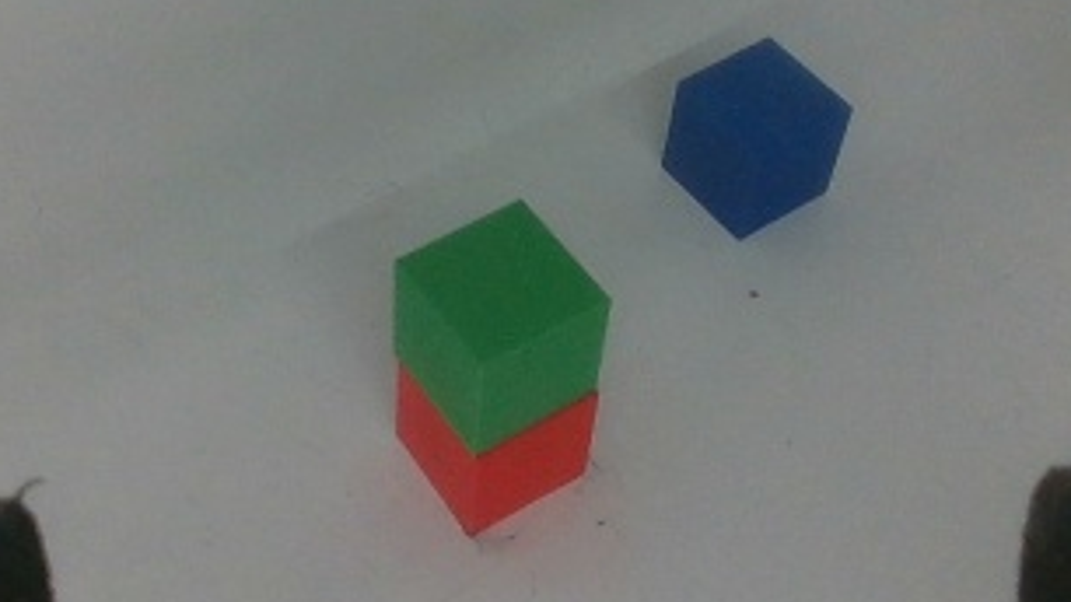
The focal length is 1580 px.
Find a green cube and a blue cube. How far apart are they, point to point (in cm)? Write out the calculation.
Green cube: pixel (498, 299), depth ≈ 48.8 cm
Blue cube: pixel (754, 138), depth ≈ 60.5 cm
Gap in the image plane ≈ 11.1 cm
Depth gap = 60.5 - 48.8 = 11.7 cm
Distance = √(gap in the image plane² + depth gap²) = √(11.1² + 11.7²) = 16.1 cm
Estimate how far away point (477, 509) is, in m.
0.535
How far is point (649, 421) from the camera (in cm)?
57.7
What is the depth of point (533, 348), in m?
0.483
